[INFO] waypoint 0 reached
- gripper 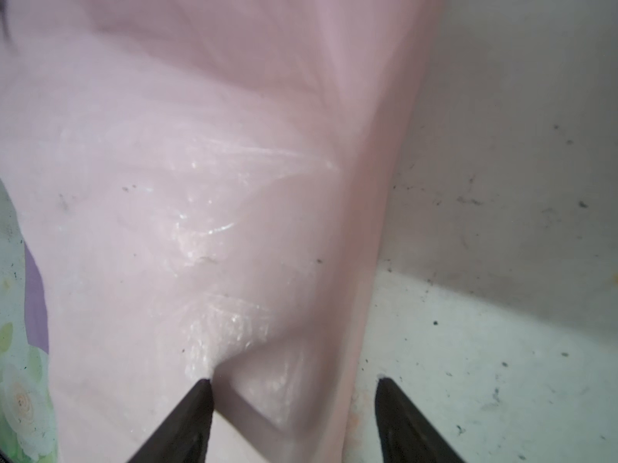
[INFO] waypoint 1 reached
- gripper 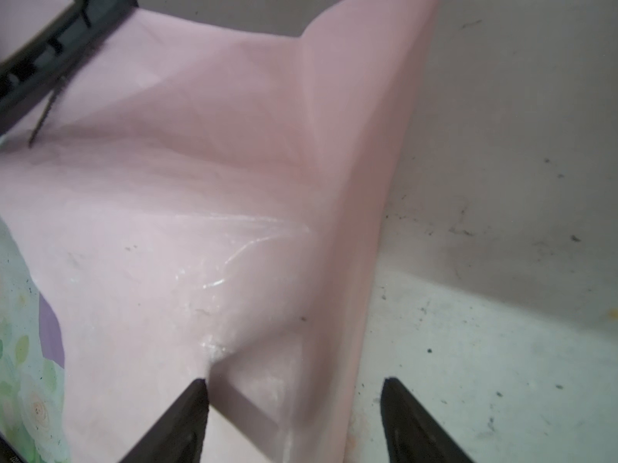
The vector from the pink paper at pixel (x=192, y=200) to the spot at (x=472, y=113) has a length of 12.7 centimeters.
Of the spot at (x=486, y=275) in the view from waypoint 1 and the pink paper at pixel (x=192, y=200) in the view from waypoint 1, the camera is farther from the spot at (x=486, y=275) in the view from waypoint 1.
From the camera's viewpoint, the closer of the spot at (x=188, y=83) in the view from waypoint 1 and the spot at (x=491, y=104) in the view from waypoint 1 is the spot at (x=188, y=83) in the view from waypoint 1.
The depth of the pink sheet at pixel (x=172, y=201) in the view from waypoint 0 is 8.0 centimeters.
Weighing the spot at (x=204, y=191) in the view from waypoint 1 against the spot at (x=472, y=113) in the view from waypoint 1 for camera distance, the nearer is the spot at (x=204, y=191) in the view from waypoint 1.
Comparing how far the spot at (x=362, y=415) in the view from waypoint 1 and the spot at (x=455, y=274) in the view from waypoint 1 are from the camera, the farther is the spot at (x=362, y=415) in the view from waypoint 1.
